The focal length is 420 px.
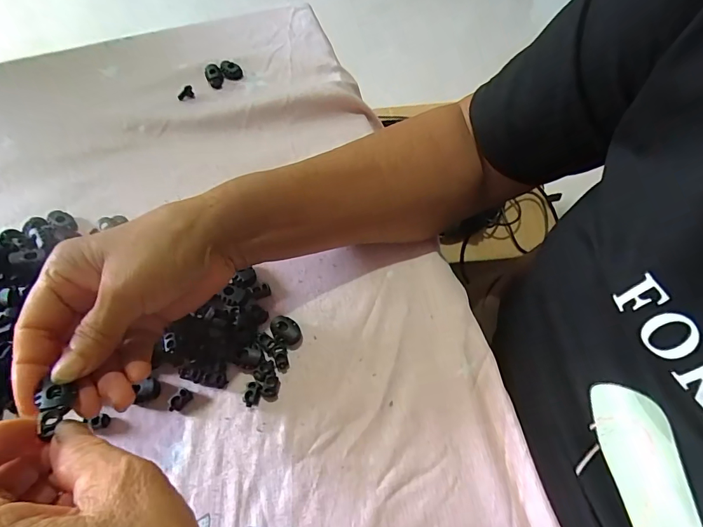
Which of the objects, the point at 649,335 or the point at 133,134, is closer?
the point at 649,335

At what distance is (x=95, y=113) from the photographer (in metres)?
0.401

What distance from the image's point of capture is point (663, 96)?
0.192m

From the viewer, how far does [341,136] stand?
0.403 m

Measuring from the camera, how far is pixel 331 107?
1.322 ft

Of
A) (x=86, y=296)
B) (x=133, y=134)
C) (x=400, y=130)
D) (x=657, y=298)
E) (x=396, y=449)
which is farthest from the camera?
(x=133, y=134)

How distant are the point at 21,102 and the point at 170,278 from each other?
30.3 cm

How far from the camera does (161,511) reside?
156 millimetres

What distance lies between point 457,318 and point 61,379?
24.6cm

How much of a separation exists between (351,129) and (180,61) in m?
0.211

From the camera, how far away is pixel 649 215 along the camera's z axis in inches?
7.48

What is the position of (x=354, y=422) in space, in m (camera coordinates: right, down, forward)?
(0.002, 0.103, 0.270)

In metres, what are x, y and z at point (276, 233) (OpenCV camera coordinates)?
(-0.049, -0.019, 0.271)

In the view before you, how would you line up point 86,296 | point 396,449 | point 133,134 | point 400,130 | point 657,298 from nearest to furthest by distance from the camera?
point 657,298
point 86,296
point 396,449
point 400,130
point 133,134

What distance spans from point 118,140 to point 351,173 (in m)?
0.247

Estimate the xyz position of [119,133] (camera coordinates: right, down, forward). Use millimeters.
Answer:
(-219, -123, 392)

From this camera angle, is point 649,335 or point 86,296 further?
point 86,296

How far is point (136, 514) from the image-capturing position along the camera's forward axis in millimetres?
152

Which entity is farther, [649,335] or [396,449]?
[396,449]

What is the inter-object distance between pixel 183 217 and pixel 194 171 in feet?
0.516

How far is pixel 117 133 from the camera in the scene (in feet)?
1.286

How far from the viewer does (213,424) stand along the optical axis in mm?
272
